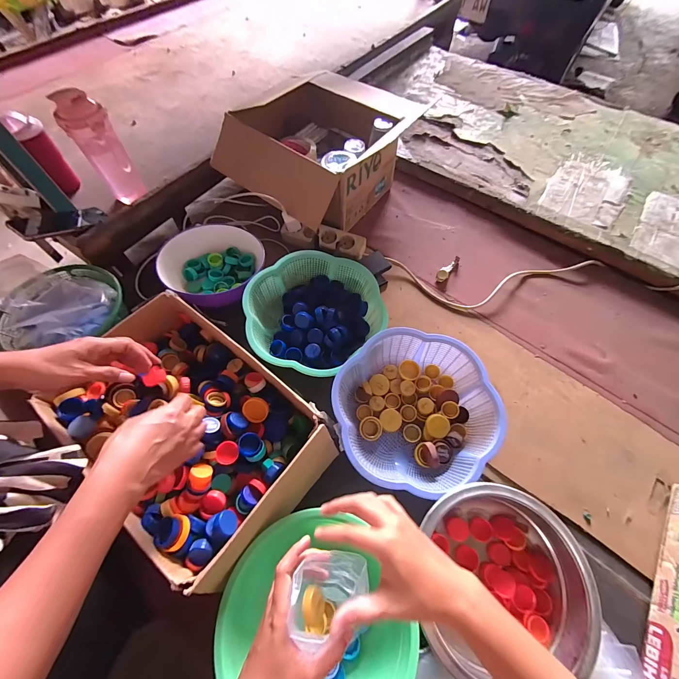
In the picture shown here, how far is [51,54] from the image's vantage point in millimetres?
1167

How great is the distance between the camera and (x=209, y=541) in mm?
400

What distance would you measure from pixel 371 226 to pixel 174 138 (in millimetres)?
621

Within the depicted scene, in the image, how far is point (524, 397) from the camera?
0.587 meters

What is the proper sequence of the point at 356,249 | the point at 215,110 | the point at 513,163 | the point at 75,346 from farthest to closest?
the point at 215,110, the point at 513,163, the point at 356,249, the point at 75,346

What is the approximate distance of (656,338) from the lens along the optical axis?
2.151 feet

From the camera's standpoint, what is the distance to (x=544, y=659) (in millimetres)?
255

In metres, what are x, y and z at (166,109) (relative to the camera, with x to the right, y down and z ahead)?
(-0.535, -0.713, 0.961)

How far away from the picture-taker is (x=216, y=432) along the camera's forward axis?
463mm

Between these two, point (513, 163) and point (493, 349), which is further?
point (513, 163)

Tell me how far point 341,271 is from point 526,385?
1.404 ft

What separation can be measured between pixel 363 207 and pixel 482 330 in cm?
42.2

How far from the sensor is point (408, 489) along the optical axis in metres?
0.451

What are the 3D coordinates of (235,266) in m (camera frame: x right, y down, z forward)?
(-0.229, -0.163, 0.687)

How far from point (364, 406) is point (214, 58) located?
137.0cm

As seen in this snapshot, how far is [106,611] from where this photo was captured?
1.345 feet

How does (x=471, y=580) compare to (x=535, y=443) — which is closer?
(x=471, y=580)

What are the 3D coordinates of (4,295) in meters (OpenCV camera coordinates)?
(-0.592, -0.078, 0.549)

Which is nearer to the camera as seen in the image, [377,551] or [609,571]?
[377,551]

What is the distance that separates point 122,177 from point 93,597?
2.588 feet

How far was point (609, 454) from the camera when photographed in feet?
1.787

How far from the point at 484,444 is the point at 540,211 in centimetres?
62.6

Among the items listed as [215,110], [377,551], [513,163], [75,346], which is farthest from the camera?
[215,110]
